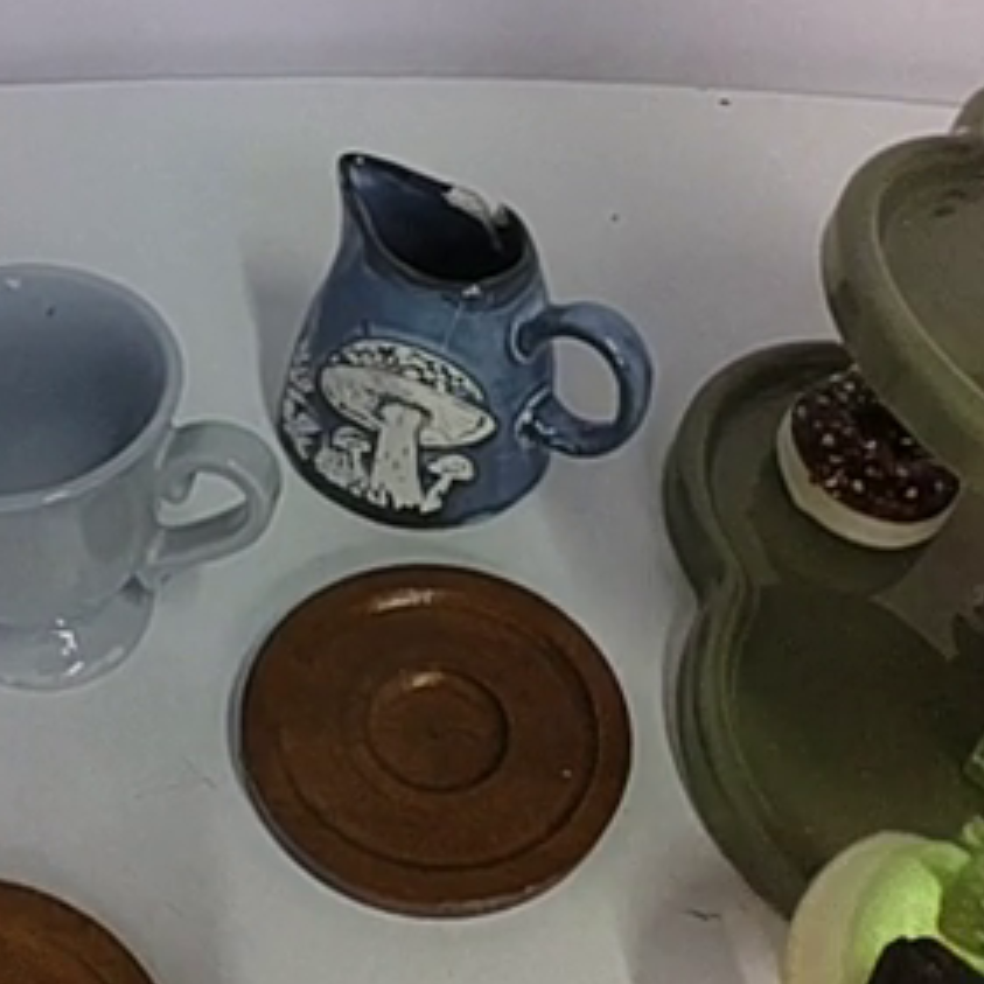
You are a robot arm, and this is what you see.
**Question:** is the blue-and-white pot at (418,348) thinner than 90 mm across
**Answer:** No.

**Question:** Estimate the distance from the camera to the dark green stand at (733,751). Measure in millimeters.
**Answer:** About 322 mm.

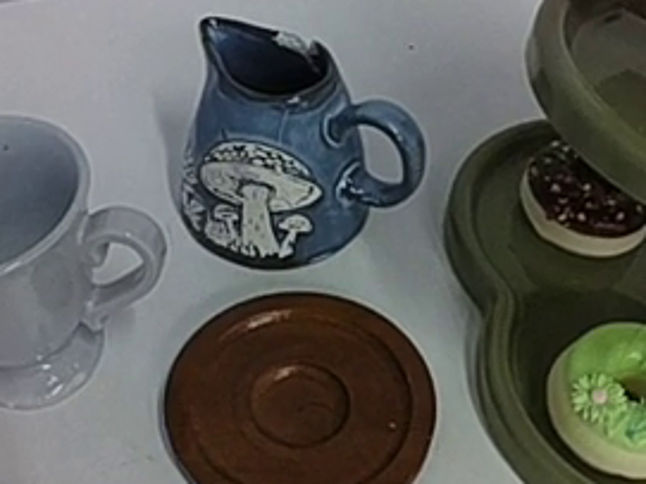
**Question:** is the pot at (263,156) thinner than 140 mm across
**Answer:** Yes.

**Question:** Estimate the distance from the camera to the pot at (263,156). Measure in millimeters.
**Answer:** About 340 mm.

